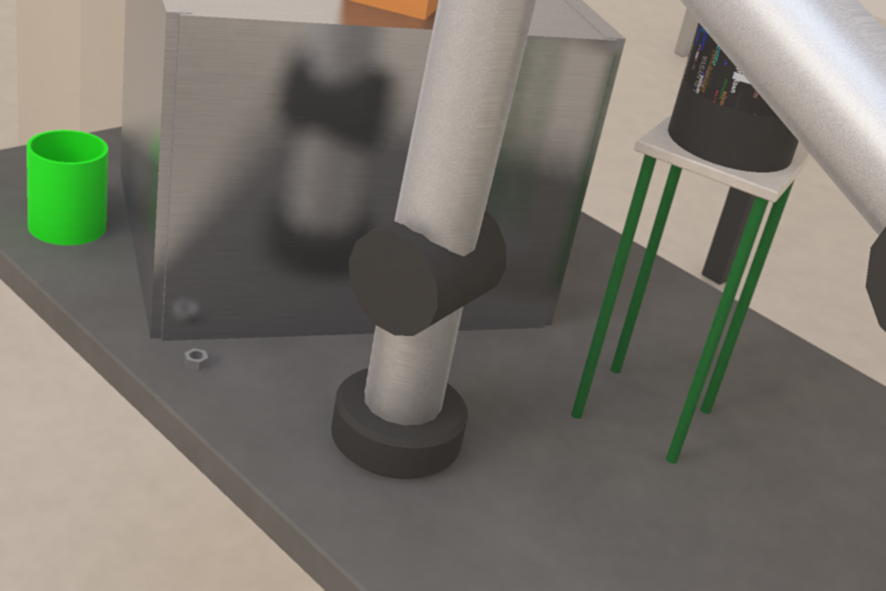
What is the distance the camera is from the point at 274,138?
85.4cm

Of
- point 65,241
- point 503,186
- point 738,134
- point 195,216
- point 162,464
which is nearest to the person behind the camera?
point 738,134

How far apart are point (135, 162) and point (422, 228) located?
36.4cm

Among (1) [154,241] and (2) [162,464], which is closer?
(1) [154,241]

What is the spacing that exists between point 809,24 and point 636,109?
10.984 feet

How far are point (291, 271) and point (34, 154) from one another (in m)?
0.247

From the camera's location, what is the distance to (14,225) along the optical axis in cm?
102.6

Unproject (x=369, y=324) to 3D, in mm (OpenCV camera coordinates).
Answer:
(-60, 24, 972)

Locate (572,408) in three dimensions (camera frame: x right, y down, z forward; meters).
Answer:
(0.101, 0.089, 0.925)

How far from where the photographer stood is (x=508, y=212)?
0.952 m

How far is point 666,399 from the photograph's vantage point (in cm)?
96.9

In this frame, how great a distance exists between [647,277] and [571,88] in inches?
6.37

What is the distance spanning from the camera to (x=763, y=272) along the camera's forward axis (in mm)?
2956

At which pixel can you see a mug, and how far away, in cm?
[66,186], 98.4 cm

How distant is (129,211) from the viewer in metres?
1.059

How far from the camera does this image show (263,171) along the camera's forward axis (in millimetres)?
866

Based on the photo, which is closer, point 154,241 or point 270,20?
point 270,20

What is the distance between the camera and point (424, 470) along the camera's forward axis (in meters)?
0.825
